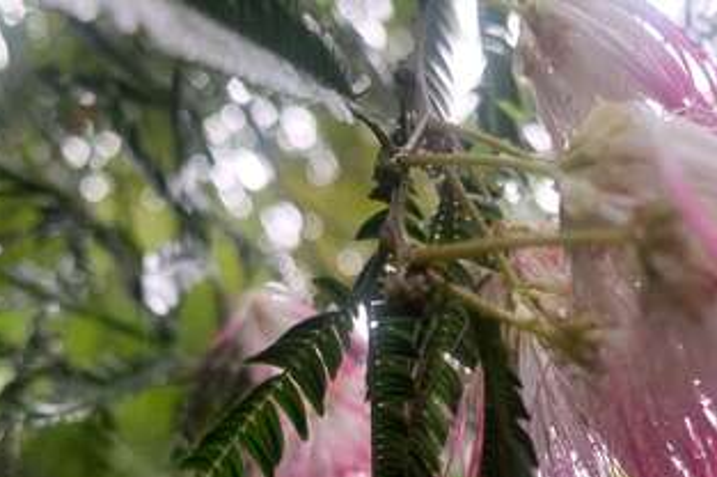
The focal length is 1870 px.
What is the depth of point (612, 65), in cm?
16.8
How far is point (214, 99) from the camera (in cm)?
28.1
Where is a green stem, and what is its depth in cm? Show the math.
Location: (521, 244)
Edges: (408, 257), (633, 232)
Size in the image = sqrt((633 - 408)^2 + (257 - 232)^2) = 226 px
Actual size: about 1.8 cm
Depth = focal length * actual size / size in the image = 1870 * 1.8 / 226 = 14.9 cm
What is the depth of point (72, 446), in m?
0.31
